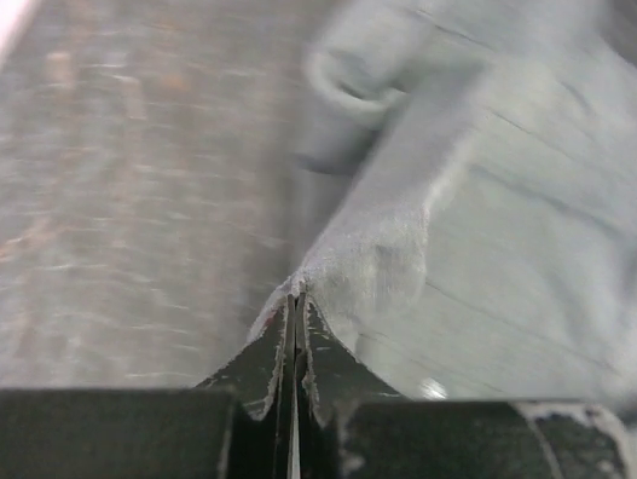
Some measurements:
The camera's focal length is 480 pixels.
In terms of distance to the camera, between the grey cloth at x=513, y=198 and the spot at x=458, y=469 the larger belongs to the grey cloth at x=513, y=198.
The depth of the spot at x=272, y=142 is 32 cm.
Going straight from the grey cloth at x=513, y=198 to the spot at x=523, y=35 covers 10 cm.
